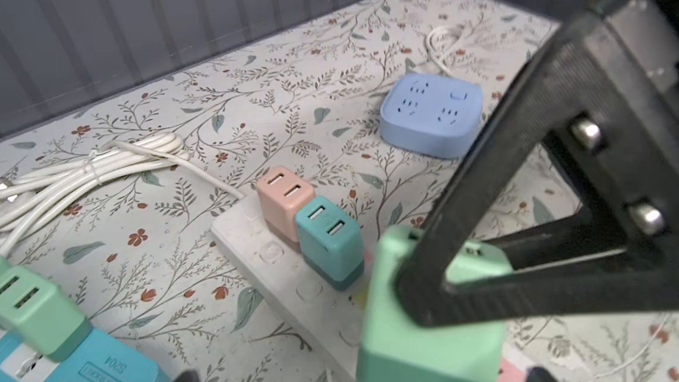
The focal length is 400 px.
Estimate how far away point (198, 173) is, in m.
0.373
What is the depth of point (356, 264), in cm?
26.5
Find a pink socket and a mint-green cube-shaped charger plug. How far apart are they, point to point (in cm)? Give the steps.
Pink socket: pixel (283, 190), depth ~ 27.4 cm
Mint-green cube-shaped charger plug: pixel (24, 302), depth ~ 22.4 cm
Gap across the image ~ 14.6 cm
Depth gap = 27.4 - 22.4 = 5.0 cm
Total distance = sqrt(gap across the image**2 + depth gap**2) = sqrt(14.6**2 + 5.0**2) = 15.4 cm
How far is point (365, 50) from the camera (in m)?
0.567
